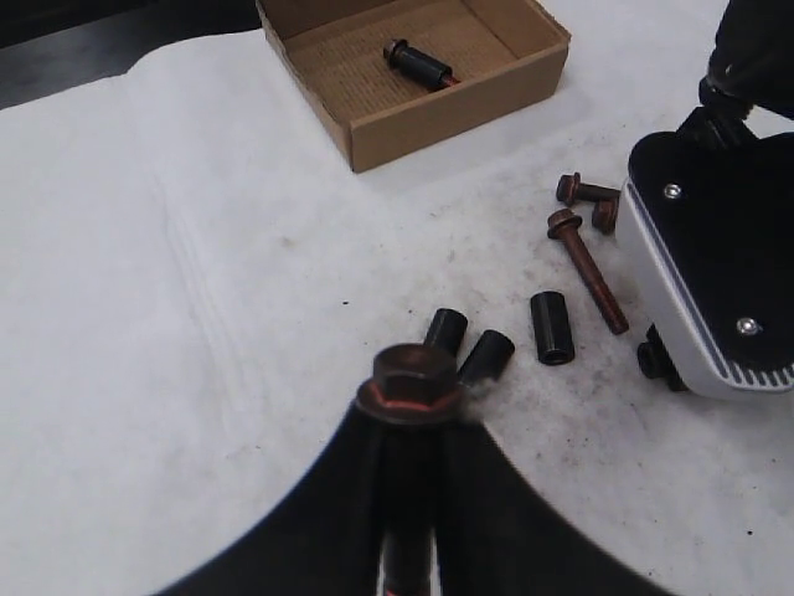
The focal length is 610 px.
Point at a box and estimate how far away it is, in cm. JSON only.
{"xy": [462, 107], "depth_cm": 37.6}
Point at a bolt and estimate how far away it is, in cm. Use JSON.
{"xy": [410, 375], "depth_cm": 10.5}
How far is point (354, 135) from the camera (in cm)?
35.1
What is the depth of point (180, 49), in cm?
44.6
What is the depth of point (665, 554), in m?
0.259
